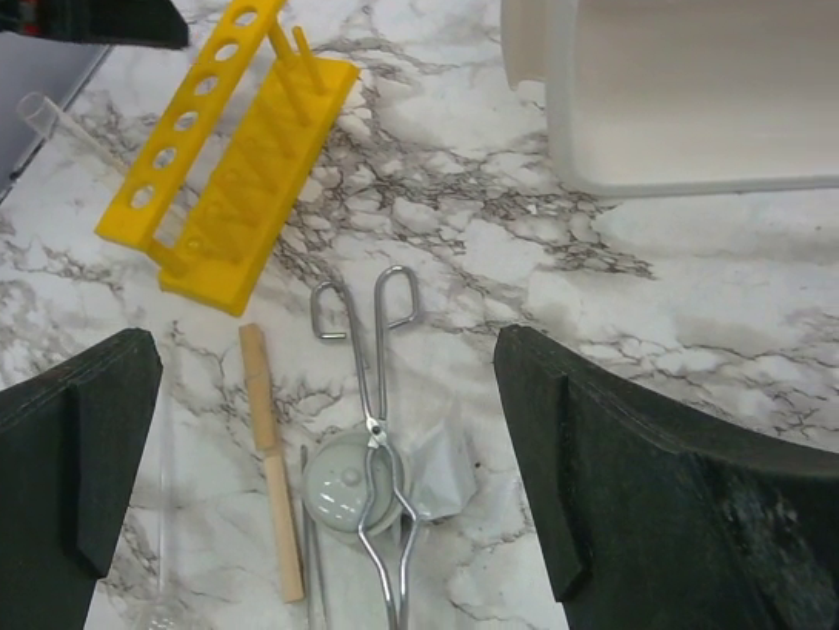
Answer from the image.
Q1. Which way must you shift to be aligned with the white bin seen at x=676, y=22: left or right?
A1. Right.

Q2. Along the line the hand is pointing, how far ahead of the fingertips does the white bin lie?
A2. 14 inches.

Q3. my fingertips and the yellow holed tube rack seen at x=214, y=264, less than 5 inches apart?
A3. No.

